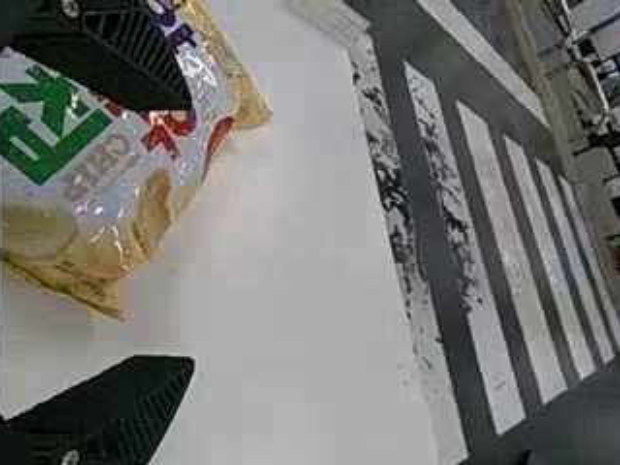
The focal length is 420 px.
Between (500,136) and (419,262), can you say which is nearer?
(419,262)

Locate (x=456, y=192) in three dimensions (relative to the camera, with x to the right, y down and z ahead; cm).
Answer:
(93.0, -25.3, 259.3)

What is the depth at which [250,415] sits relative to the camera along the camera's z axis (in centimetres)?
31.1

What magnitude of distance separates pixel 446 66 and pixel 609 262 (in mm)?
4004

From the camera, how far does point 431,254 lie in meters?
2.111

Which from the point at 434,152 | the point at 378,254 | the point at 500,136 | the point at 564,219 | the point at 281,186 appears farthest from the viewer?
the point at 564,219

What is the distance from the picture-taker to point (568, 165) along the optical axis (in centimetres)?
543.9

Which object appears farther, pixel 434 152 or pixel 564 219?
pixel 564 219

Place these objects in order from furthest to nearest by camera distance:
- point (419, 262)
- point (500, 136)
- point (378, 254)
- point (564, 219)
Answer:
1. point (564, 219)
2. point (500, 136)
3. point (419, 262)
4. point (378, 254)

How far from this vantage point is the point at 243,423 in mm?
306

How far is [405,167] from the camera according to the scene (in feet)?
7.300

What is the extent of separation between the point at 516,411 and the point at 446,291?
0.828 metres

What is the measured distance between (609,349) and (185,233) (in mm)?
5100

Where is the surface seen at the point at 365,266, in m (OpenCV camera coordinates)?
(0.062, 0.037, 0.462)

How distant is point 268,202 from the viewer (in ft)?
1.295

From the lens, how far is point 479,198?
9.293ft

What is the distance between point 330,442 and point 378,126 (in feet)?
6.494

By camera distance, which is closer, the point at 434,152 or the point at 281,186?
the point at 281,186

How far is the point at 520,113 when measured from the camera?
4605 mm

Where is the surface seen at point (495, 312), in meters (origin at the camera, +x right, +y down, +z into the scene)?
(1.108, 0.482, 2.424)

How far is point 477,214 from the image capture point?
2726 mm

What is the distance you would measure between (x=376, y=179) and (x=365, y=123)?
313 mm

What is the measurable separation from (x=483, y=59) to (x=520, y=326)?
9.555 feet
